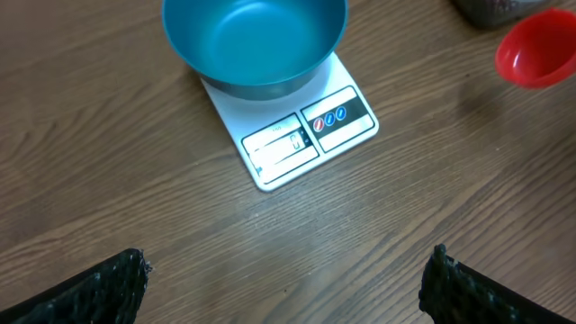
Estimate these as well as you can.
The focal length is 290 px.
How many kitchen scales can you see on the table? There is one kitchen scale.
What is the forward (approach-axis) distance from the jaw tips to the red scoop @ <535, 49>? A rough figure will do. ~22 centimeters.
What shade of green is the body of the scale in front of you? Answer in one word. White
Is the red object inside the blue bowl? No, it's outside the bowl.
Is the red scoop @ <535, 49> on the gripper's right or left side? Right.
